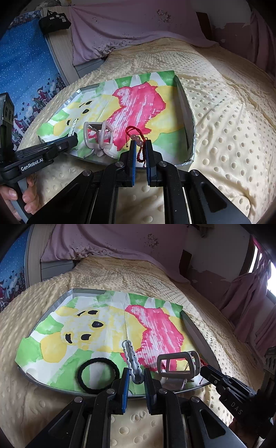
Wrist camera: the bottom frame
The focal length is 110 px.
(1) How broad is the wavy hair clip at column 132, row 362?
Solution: 1.3 cm
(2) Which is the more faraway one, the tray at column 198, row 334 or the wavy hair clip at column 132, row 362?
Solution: the tray
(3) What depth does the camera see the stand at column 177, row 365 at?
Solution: 18.6 cm
